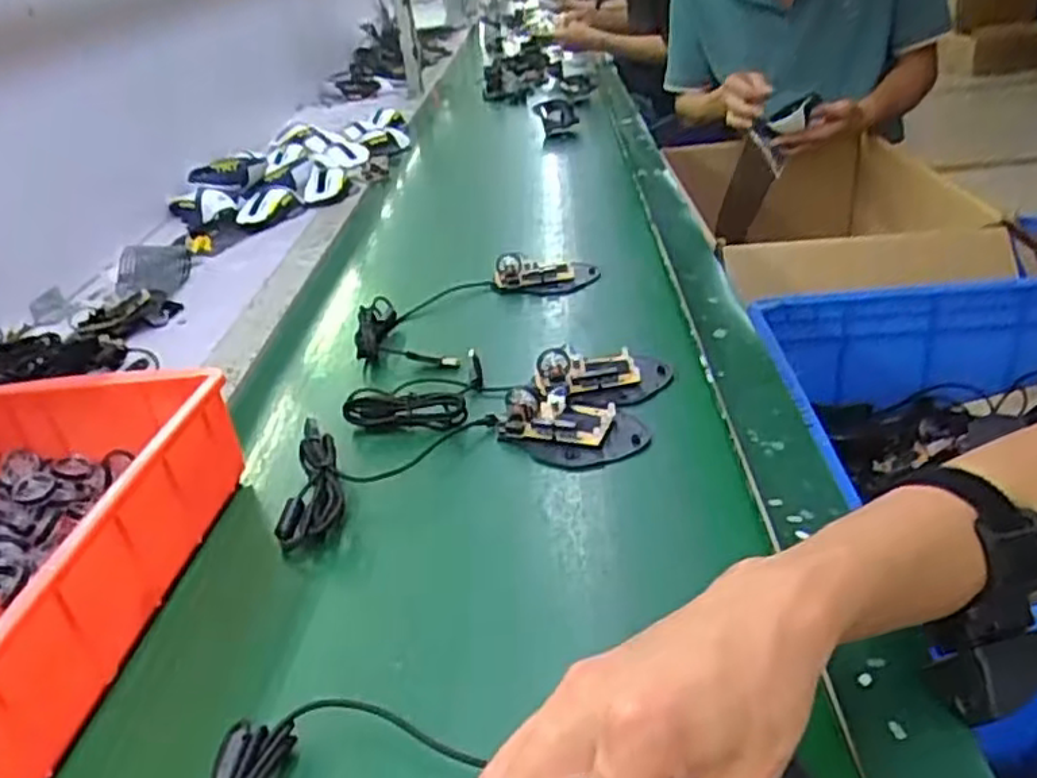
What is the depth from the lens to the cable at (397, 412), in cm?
61.2
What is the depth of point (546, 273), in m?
0.799
